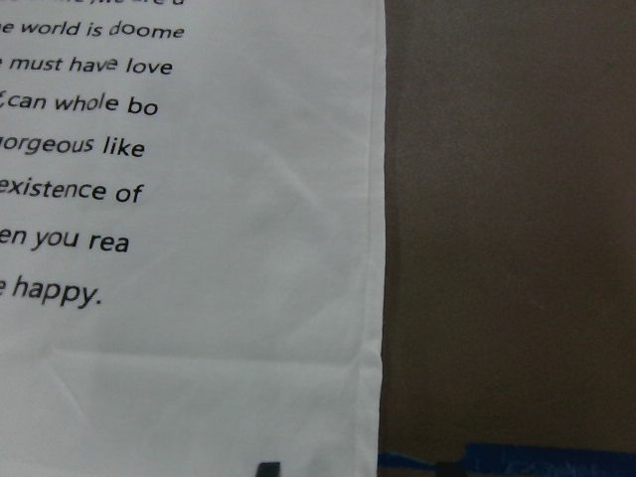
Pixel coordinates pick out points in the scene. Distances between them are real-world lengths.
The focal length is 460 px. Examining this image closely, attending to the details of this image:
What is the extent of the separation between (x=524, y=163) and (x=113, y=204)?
17.8 centimetres

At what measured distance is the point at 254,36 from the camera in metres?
0.226

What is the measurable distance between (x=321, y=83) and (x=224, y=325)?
0.118 meters

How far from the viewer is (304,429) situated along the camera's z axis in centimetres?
16.4

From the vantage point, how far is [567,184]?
19.5cm

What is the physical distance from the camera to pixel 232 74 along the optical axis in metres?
0.219

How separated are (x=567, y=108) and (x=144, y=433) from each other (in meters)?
0.222

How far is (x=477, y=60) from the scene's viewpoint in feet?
0.718

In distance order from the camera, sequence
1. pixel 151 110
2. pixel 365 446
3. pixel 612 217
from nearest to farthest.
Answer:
pixel 365 446
pixel 612 217
pixel 151 110

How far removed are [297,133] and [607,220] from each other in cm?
13.6

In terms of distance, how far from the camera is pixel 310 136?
20.5cm

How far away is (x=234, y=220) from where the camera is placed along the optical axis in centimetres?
19.3

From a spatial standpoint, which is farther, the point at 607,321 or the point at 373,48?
the point at 373,48

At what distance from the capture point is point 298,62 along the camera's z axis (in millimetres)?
220

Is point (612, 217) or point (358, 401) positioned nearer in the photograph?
point (358, 401)

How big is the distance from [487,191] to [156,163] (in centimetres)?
14.5

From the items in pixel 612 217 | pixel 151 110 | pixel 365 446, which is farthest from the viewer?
pixel 151 110

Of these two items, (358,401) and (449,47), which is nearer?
(358,401)

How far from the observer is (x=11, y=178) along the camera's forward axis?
0.203 metres

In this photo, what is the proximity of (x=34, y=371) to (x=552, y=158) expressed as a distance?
22.8 cm

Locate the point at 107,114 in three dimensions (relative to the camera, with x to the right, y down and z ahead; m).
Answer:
(-0.098, -0.057, 0.213)

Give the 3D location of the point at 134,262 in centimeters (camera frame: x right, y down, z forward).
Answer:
(-7.6, 1.1, 18.8)

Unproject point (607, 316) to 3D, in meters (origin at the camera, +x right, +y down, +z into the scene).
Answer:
(0.111, 0.031, 0.176)
